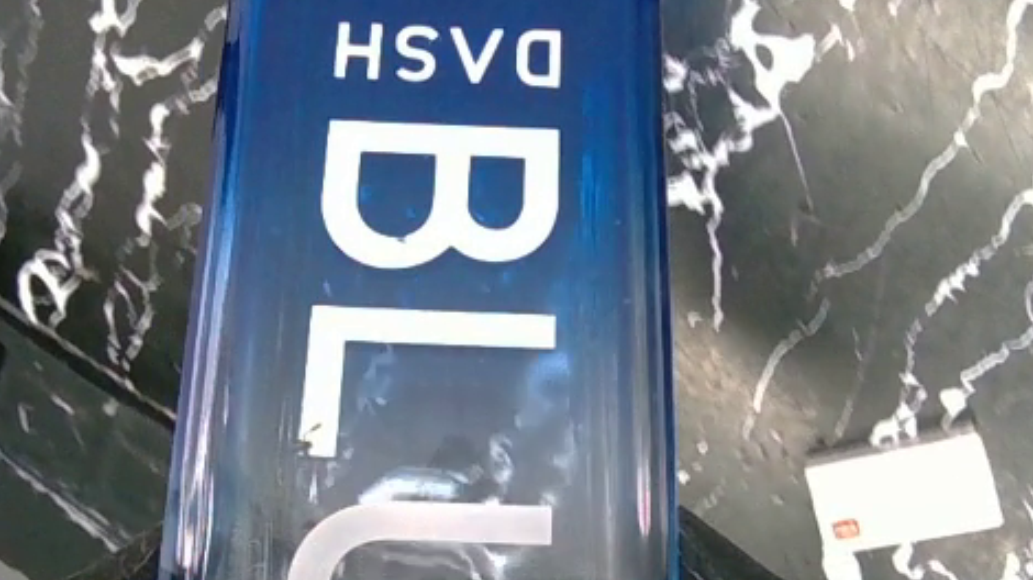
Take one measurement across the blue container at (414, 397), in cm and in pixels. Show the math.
Real size ≈ 5.7 cm
Endpoints: (181, 397), (669, 397)
Apparent size = 669 - 181 = 488 px
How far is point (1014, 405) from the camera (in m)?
0.304
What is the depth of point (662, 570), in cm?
10.6
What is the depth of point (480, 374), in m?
0.112
